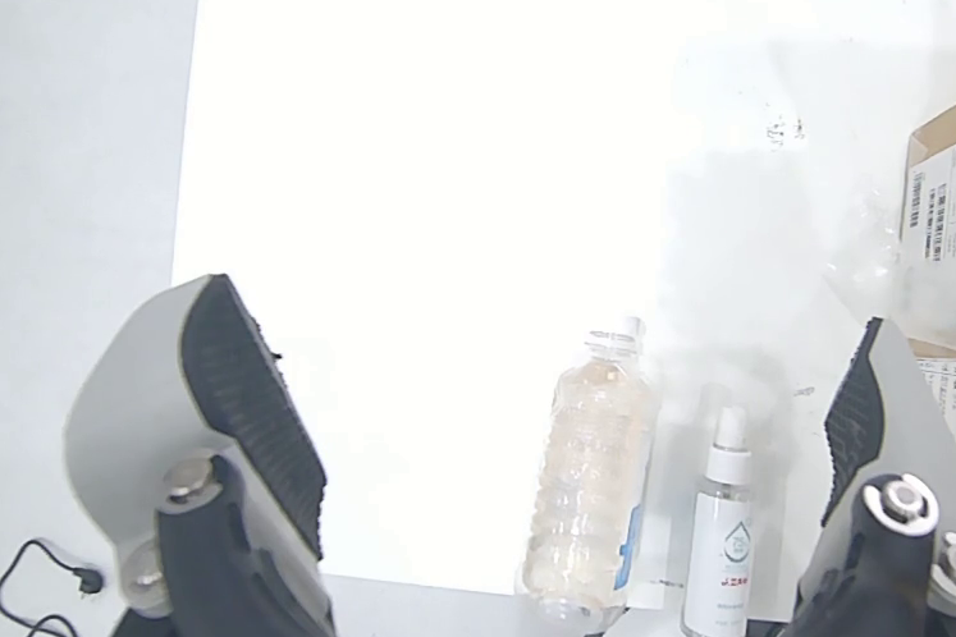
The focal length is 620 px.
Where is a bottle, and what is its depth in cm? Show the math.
Position in the image: (591, 482)
Opposite edges: (543, 457), (645, 474)
Size in the image = sqrt((645 - 543)**2 + (474 - 457)**2) = 103 px
Real size ~ 6.1 cm
Depth = focal length * real size / size in the image = 620 * 6.1 / 103 = 36.7 cm
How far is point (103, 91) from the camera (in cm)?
107.2
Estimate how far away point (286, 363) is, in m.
0.414
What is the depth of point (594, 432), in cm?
35.2
